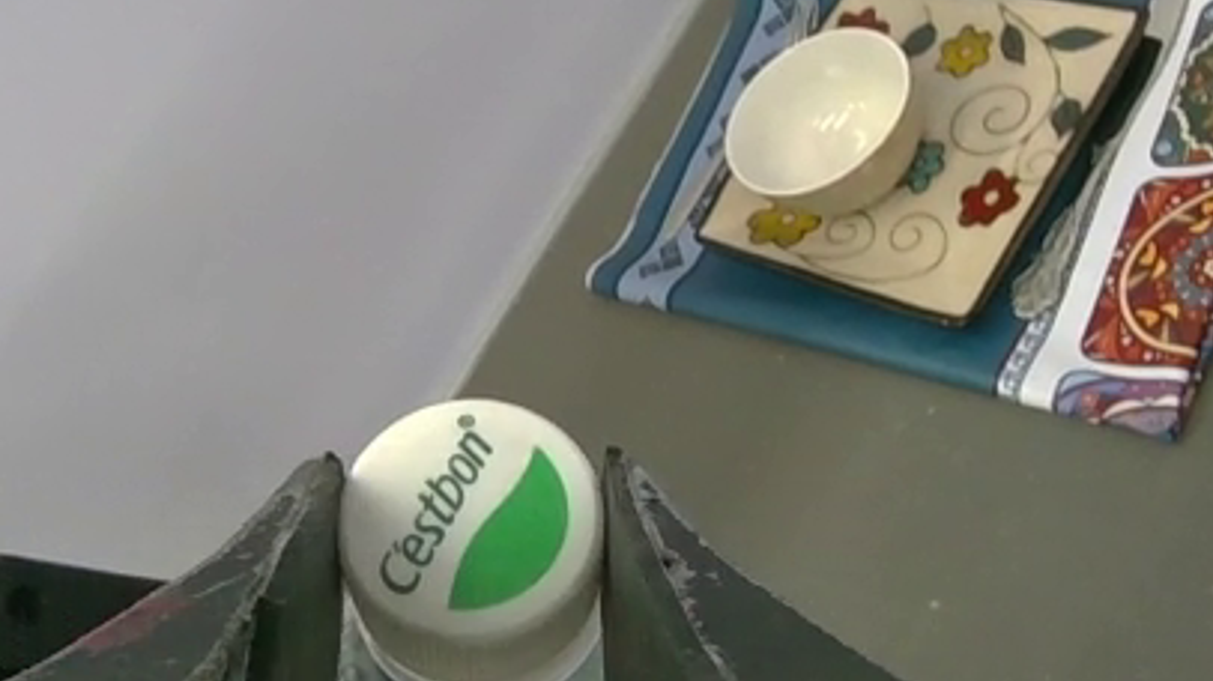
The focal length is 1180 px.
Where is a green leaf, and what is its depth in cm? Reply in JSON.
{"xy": [518, 542], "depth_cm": 13.0}
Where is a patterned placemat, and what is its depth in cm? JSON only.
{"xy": [1100, 324], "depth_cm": 58.5}
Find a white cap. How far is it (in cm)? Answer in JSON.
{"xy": [470, 503], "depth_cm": 13.2}
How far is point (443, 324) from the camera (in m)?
0.945
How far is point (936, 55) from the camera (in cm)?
72.5
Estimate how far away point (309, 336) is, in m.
0.878
